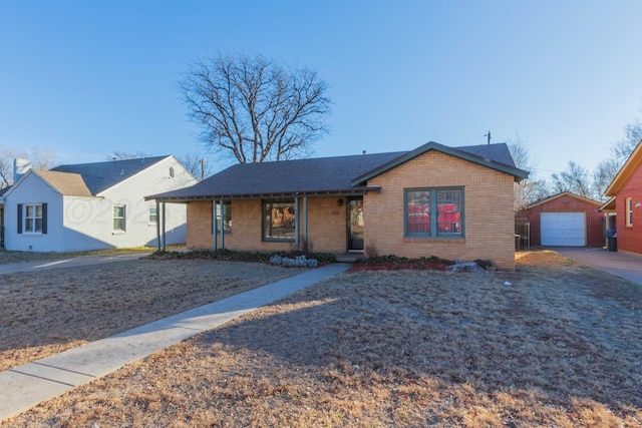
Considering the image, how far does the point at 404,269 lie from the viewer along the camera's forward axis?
423 inches

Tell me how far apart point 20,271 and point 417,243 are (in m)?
12.7

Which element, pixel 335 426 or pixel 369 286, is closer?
pixel 335 426

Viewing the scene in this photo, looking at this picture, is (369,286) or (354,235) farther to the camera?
(354,235)

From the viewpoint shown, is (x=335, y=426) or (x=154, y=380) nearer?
(x=335, y=426)

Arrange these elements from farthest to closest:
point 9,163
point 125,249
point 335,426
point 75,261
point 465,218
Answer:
point 9,163, point 125,249, point 75,261, point 465,218, point 335,426

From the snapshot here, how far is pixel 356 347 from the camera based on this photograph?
4359mm

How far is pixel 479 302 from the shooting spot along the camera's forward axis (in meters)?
6.72

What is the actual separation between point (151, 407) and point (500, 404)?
113 inches

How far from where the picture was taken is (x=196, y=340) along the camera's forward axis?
469 centimetres

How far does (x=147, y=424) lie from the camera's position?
2748mm

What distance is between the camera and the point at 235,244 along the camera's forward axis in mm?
16531

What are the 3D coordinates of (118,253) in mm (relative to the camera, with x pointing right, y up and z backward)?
(-10106, -1956, -18328)

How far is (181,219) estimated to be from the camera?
24.2 m

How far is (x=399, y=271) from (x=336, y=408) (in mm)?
7809

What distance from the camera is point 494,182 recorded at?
1118 centimetres

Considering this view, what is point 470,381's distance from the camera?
3469 mm

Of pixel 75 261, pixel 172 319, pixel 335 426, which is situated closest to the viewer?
pixel 335 426

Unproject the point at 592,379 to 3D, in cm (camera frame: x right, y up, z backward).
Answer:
(259, -158, -350)

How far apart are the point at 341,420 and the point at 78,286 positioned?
837 cm

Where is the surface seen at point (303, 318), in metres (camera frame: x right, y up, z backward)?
(-0.27, -1.61, -5.64)

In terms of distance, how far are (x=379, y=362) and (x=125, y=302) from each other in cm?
537

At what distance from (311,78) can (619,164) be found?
30.1 m
